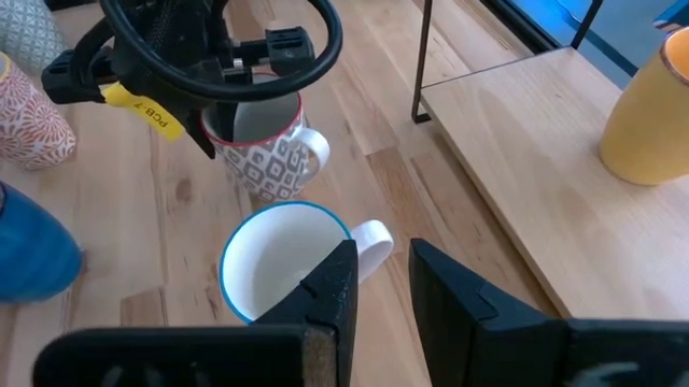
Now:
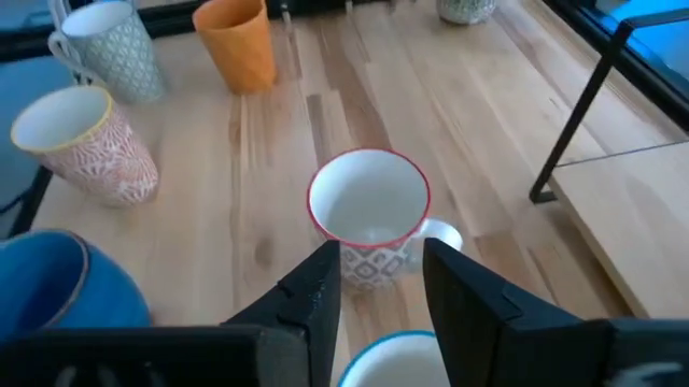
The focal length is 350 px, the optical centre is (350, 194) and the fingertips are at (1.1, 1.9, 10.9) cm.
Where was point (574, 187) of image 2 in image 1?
[438, 101]
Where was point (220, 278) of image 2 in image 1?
[146, 216]
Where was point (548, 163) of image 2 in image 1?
[416, 85]
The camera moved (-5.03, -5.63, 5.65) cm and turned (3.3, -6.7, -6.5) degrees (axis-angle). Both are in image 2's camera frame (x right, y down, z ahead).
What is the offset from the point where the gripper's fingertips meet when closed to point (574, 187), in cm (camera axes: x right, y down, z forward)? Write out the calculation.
Same point in image 1: (438, 101)
Lens distortion: small
With the camera's turn undone = (438, 101) rotated by (-3.3, 6.7, 6.5) degrees = (491, 132)
Shift in x = 491 - 574 = -83 px
Pixels from centre = 491 - 350 = 141 px
Depth = (focal length * move right - pixels from centre * move ahead) / shift = (350 * (-5.03) - 141 * 5.65) / (-83) = (-1760.5 - 796.65) / (-83) = -2557.15 / (-83) = 30.8 cm
Right of the camera = (x - centre x) * depth / focal length = (574 - 350) * 30.8 / 350 = 19.7 cm
Down from the camera = (y - centre y) * depth / focal length = (187 - 194) * 30.8 / 350 = -0.6 cm
From the fingertips = (right, down, depth) - fingertips = (19.7, -0.6, 30.8) - (1.1, 1.9, 10.9) = (18.6, -2.5, 19.9) cm
Between the fingers? no
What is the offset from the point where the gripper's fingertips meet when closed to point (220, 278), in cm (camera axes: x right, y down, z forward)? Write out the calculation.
Same point in image 1: (146, 216)
Lens distortion: small
With the camera's turn undone = (146, 216) rotated by (-3.3, 6.7, 6.5) degrees = (195, 215)
Shift in y = 215 - 278 = -63 px
Pixels from centre = 215 - 194 = 21 px
Depth = (focal length * move down - pixels from centre * move ahead) / shift = (350 * (-5.63) - 21 * 5.65) / (-63) = (-1970.5 - 118.65) / (-63) = -2089.15 / (-63) = 33.2 cm
Right of the camera ≈ -12.5 cm
Down from the camera ≈ 8.1 cm
From the fingertips = (right, down, depth) - fingertips = (-12.5, 8.1, 33.2) - (1.1, 1.9, 10.9) = (-13.6, 6.2, 22.3) cm
Between the fingers? no
